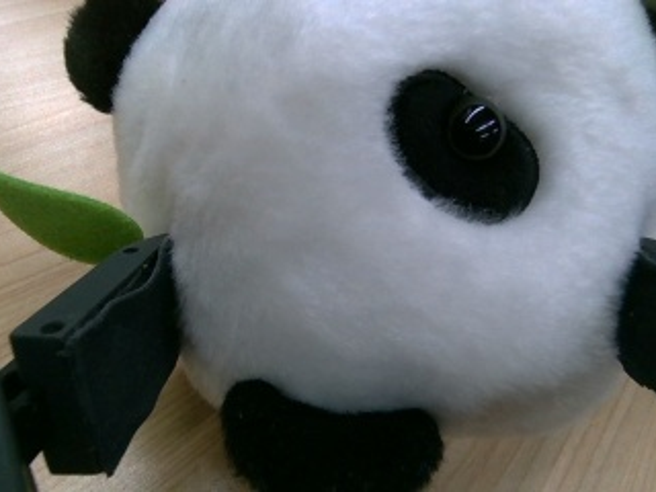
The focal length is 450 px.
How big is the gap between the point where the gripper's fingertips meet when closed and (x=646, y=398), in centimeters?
11.4

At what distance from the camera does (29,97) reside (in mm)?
185

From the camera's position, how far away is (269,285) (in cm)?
8.3

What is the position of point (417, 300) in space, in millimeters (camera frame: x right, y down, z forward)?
(16, 9, 77)

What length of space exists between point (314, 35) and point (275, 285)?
0.045 m

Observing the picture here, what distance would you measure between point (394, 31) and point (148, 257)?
0.059 m

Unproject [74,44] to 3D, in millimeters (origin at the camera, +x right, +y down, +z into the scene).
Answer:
(-63, -50, 113)

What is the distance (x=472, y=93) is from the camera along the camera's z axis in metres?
0.079

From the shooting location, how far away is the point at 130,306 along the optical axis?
72mm

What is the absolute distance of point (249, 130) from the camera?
82mm

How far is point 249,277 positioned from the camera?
85 millimetres

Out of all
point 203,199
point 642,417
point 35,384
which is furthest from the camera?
point 642,417

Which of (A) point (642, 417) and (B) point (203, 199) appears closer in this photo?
(B) point (203, 199)

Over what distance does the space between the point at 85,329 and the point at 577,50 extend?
9.1 cm

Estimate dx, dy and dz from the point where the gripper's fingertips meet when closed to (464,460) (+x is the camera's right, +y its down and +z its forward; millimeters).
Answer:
(25, 54, 13)

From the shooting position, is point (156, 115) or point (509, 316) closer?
point (509, 316)

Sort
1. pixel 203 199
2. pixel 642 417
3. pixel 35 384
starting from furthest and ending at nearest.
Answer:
pixel 642 417, pixel 203 199, pixel 35 384

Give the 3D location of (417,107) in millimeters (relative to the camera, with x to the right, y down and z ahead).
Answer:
(16, -24, 78)

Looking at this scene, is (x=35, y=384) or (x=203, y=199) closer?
(x=35, y=384)

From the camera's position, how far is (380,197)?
0.255 feet

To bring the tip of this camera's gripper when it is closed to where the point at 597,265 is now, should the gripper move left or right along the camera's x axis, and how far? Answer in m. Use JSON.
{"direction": "right", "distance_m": 0.034}

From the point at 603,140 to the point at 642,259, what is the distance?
0.075 ft

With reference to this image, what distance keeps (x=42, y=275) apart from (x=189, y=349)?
7.8 cm

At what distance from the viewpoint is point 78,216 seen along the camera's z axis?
0.095 metres

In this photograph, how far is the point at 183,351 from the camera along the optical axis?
0.090m

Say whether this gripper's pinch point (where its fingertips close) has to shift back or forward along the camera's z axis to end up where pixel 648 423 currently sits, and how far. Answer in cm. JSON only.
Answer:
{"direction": "forward", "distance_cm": 3.1}

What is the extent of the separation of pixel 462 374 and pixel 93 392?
5.9 centimetres
